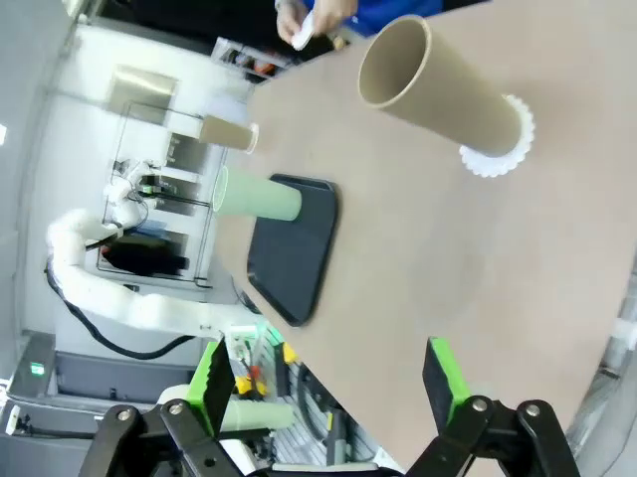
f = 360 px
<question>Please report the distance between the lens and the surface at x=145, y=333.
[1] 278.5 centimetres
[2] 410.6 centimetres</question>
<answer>2</answer>
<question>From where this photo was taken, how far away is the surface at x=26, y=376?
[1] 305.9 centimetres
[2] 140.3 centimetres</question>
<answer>1</answer>
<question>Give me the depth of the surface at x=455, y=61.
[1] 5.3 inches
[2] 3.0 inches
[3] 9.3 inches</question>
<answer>3</answer>
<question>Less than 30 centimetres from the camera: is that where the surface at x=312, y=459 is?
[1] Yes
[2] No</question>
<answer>2</answer>
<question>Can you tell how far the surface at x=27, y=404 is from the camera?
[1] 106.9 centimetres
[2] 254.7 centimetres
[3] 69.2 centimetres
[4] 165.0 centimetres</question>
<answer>2</answer>
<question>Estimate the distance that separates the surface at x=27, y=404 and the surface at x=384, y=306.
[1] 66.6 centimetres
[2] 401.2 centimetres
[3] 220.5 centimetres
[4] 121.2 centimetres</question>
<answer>2</answer>
